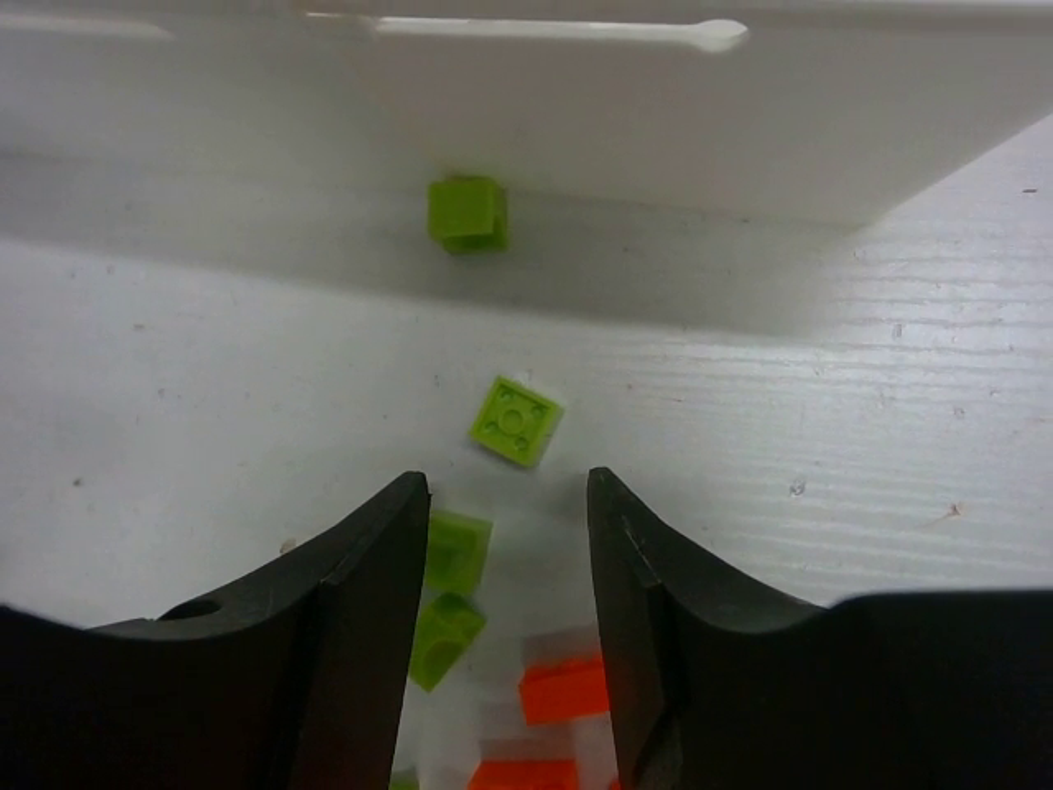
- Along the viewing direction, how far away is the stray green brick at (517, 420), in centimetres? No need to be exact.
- About 15 cm.
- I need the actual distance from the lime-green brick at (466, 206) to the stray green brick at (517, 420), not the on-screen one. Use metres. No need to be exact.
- About 0.05 m.
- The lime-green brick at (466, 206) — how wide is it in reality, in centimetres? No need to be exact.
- About 2 cm.
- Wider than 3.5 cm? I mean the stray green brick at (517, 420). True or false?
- False.
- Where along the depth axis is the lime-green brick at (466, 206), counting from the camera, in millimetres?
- About 152 mm.
